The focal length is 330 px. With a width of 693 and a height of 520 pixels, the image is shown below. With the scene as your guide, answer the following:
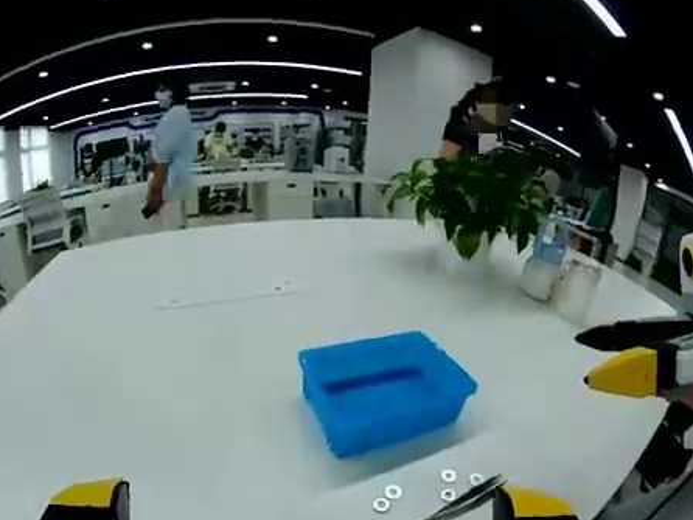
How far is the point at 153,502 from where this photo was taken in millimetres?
189

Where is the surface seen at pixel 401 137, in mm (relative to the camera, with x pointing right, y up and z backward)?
(533, 1180, -2950)

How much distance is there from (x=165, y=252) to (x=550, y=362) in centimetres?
90.3

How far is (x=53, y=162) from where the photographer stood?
3773 mm

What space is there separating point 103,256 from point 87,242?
74.04 inches

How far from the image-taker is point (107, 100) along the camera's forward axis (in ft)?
12.397

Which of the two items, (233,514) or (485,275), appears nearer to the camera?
(233,514)

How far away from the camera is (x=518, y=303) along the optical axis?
65.9 centimetres

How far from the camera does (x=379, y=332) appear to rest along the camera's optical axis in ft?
1.619

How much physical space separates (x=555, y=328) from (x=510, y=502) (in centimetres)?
63.0

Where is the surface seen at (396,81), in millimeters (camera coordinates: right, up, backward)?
(513, 1746, -2820)

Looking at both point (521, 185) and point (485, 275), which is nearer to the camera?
point (521, 185)

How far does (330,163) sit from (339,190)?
70.6 cm

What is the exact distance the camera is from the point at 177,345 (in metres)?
0.415

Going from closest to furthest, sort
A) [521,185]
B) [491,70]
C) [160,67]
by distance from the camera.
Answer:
[521,185] → [491,70] → [160,67]

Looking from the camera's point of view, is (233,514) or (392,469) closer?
(233,514)

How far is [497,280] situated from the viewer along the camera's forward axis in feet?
2.560

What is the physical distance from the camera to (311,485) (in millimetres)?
239

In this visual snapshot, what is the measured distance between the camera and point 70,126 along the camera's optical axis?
383.9 cm

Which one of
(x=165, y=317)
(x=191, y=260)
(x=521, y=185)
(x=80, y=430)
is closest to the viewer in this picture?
(x=80, y=430)

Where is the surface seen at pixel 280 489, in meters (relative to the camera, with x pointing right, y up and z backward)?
(-0.055, -0.198, -0.230)

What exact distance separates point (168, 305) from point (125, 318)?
0.282 feet

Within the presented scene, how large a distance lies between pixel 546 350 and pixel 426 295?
0.259 metres
